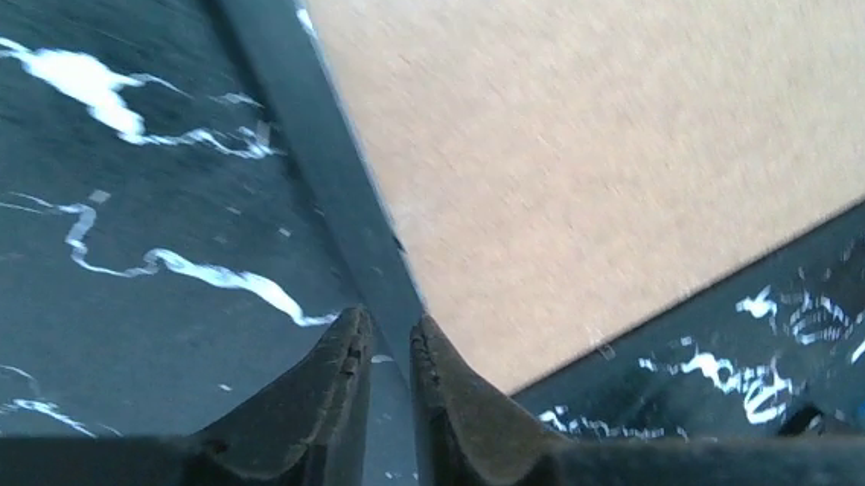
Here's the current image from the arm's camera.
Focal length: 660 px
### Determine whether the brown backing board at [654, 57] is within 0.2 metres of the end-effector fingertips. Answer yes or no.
yes

